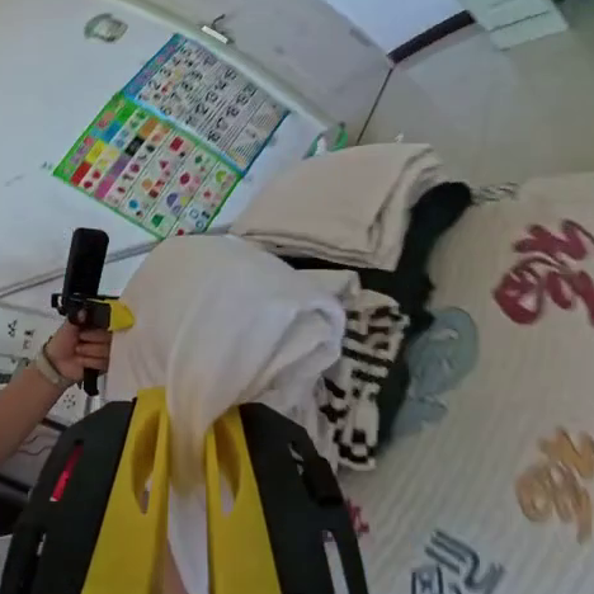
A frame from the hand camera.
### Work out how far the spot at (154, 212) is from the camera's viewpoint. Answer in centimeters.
135.6 centimeters

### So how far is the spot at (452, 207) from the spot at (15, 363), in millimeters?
1266 millimeters

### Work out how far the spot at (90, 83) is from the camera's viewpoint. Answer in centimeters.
121.1 centimeters

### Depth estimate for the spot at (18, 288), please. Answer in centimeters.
104.2 centimeters

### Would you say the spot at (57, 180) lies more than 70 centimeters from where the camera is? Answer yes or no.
Yes

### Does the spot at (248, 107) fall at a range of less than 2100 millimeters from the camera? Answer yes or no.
Yes

